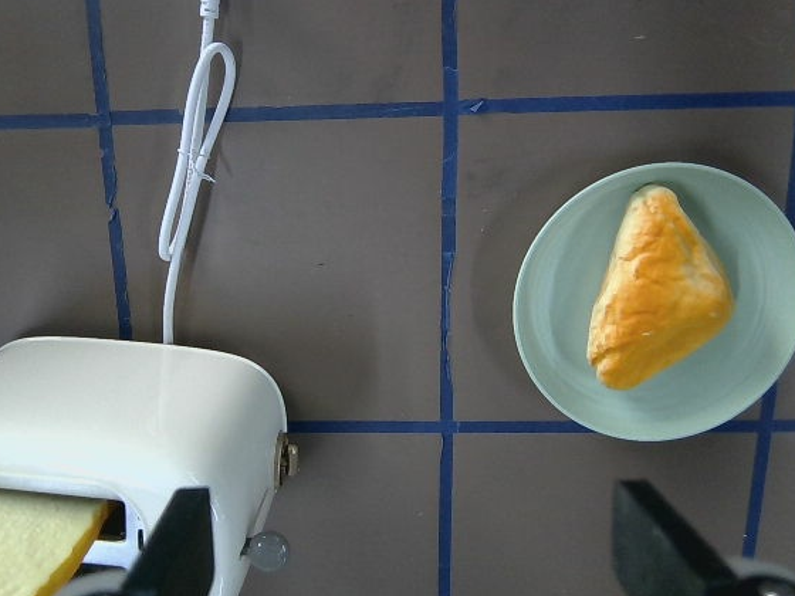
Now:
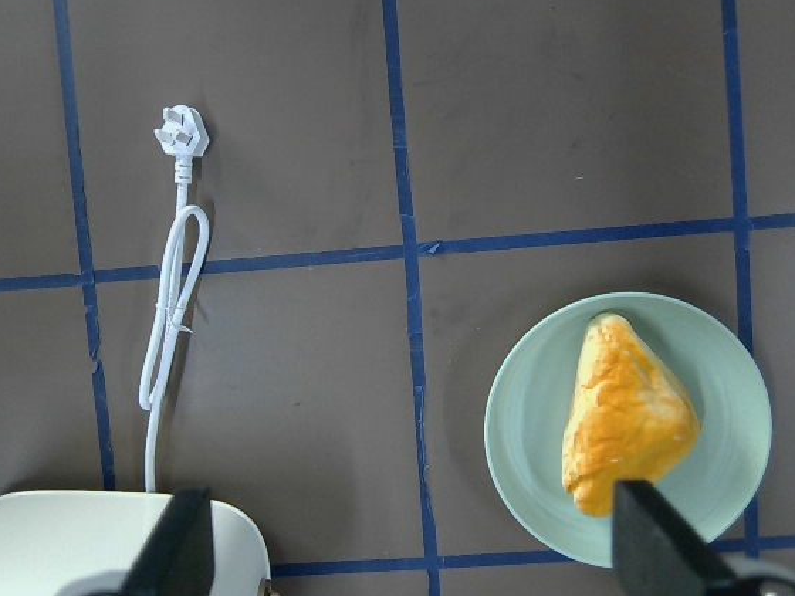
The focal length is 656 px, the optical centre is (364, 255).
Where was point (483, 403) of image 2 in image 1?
[514, 273]
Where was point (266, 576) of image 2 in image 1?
[283, 430]
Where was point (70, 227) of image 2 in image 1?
[85, 62]
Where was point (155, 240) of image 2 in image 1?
[177, 81]
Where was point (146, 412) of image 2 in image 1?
[166, 263]
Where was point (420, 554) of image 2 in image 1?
[436, 418]
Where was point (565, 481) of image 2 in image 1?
[591, 354]
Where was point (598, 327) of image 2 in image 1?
[643, 198]
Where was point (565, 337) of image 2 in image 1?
[606, 208]
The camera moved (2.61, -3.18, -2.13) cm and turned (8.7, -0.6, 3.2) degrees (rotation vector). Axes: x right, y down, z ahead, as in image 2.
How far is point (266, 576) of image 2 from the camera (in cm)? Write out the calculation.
Same point in image 1: (283, 430)
Lens distortion: small
Corrected for the turn = (283, 430) rotated by (-8.7, 0.6, -3.2) degrees = (299, 546)
Parallax in x = 299 - 266 = 33 px
Pixels from centre = 299 - 364 = -65 px
Depth = (focal length * move right - pixels from centre * move ahead) / parallax = (656 * 2.61 - (-65) * (-2.13)) / 33 = (1712.16 - 138.45) / 33 = 1573.71 / 33 = 47.7 cm
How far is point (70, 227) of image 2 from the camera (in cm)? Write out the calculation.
Same point in image 1: (85, 62)
Lens distortion: small
Corrected for the turn = (85, 62) rotated by (-8.7, 0.6, -3.2) degrees = (94, 182)
Parallax in y = 182 - 227 = -45 px
Pixels from centre = 182 - 255 = -73 px
Depth = (focal length * move down - pixels from centre * move ahead) / parallax = (656 * (-3.18) - (-73) * (-2.13)) / (-45) = (-2086.08 - 155.49) / (-45) = -2241.57 / (-45) = 49.8 cm
